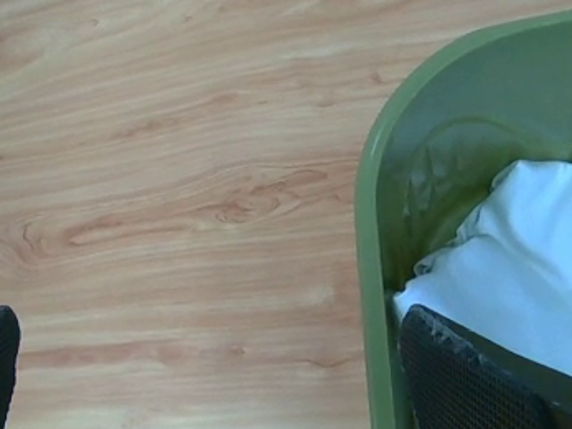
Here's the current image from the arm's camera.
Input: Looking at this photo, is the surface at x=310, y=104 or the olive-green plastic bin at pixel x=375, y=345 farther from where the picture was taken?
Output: surface at x=310, y=104
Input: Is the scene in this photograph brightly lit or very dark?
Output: The scene is brightly lit.
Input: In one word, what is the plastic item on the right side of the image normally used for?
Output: Storage
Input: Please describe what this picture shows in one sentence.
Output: The picture shows a green container holding a white cloth on a light surface with a wood-grain pattern, with dark gripper parts visible at the lower edges.
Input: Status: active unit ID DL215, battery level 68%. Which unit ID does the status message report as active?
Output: The active unit ID is DL215.
